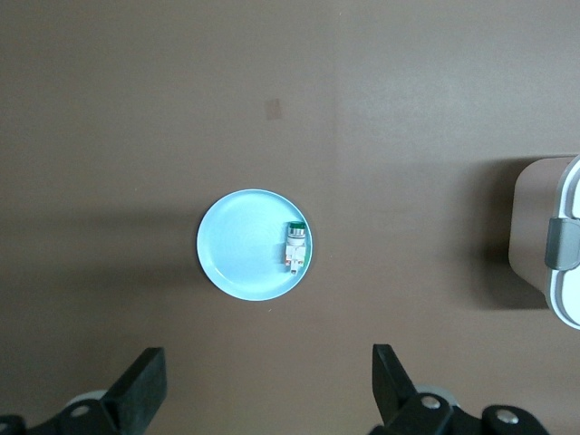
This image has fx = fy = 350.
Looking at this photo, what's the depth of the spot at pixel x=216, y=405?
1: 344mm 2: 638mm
2
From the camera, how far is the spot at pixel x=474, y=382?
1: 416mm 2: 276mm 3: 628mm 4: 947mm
3
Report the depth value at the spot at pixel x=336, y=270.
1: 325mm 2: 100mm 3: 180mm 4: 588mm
4
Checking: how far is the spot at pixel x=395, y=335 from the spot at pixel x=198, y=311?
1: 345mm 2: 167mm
1
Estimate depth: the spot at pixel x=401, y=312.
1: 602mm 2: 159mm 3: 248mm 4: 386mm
1
